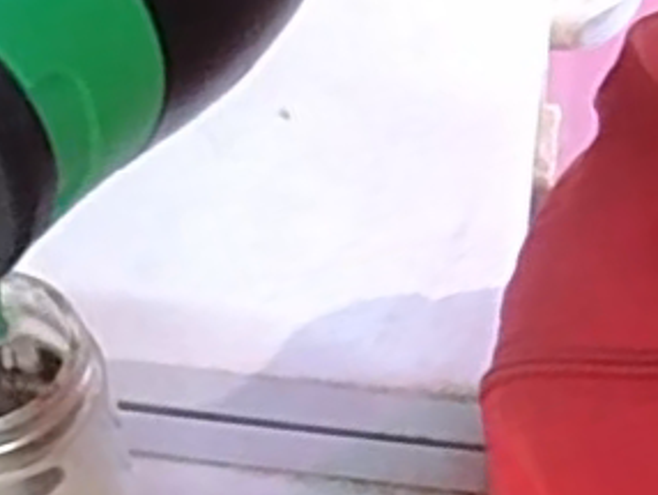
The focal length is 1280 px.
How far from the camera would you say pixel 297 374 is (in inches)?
22.61

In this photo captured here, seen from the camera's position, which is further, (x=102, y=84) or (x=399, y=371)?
(x=399, y=371)

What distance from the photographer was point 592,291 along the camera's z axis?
12.17 inches

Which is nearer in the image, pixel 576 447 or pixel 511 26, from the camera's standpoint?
pixel 576 447

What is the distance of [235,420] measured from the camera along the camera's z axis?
0.558 metres

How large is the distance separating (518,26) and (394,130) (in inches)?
5.42

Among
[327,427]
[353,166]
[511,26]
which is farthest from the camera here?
[511,26]

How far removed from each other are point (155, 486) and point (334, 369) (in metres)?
0.096

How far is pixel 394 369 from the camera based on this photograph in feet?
1.887

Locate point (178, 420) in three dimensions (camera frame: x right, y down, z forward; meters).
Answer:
(-0.064, 0.074, 0.555)

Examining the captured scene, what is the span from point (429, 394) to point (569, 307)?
0.258 metres

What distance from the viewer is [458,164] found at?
2.121ft

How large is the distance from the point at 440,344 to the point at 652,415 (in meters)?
0.316

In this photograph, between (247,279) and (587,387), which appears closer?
(587,387)

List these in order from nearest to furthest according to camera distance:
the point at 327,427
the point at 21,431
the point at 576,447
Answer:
the point at 576,447 < the point at 21,431 < the point at 327,427

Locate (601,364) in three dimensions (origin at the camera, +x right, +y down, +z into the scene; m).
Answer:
(0.062, 0.027, 0.289)

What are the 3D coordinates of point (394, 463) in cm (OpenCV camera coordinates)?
(2.8, 9.2, 54.1)

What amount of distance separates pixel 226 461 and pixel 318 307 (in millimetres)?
89

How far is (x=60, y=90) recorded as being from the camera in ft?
0.955

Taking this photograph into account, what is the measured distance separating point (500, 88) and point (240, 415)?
0.248 m

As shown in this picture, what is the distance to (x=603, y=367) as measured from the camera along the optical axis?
11.34 inches

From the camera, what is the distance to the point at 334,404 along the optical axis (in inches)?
22.17

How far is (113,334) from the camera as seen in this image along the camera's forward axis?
57.7 cm
